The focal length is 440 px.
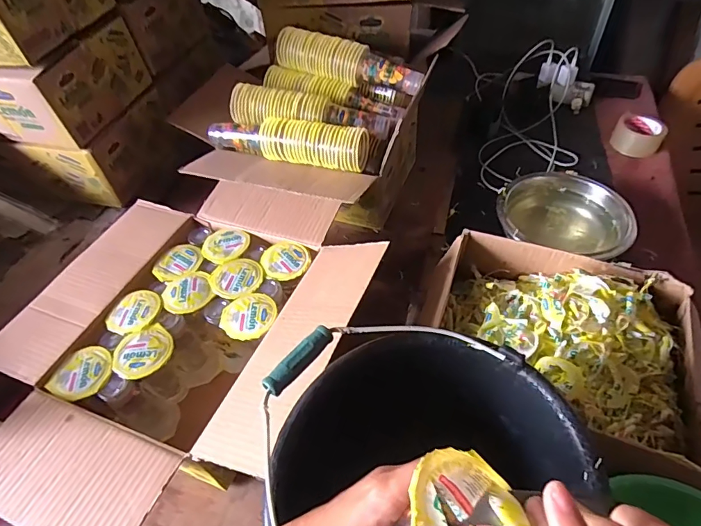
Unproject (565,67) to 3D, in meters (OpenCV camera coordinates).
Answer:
(0.530, -0.480, 1.083)

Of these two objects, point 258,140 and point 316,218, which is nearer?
point 316,218

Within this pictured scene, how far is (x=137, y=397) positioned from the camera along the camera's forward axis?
1.843 feet

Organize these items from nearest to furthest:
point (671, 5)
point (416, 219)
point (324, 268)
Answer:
point (324, 268) < point (416, 219) < point (671, 5)

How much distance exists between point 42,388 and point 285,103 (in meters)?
0.577

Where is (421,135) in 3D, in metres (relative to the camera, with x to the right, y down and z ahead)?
(0.180, -0.323, 1.116)

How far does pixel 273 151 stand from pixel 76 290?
381mm

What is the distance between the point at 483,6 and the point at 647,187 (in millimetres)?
1027

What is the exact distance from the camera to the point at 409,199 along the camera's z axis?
917 millimetres

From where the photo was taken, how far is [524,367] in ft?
1.350

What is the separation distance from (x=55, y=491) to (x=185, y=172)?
0.534m

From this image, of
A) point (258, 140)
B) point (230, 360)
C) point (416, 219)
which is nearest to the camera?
point (230, 360)

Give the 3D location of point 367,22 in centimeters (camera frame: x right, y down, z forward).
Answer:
(3.8, -54.0, 100.1)

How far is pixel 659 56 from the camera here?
59.70 inches

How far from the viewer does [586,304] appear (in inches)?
22.47

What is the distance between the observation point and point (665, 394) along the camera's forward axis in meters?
0.549

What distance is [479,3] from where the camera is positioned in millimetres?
1579

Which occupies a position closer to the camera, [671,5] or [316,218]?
[316,218]

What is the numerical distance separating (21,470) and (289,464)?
32.0 cm

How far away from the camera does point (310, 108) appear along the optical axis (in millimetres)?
803

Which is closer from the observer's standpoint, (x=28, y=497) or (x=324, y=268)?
(x=28, y=497)

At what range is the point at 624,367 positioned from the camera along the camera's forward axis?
0.538 m

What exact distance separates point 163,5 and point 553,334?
101.7 cm
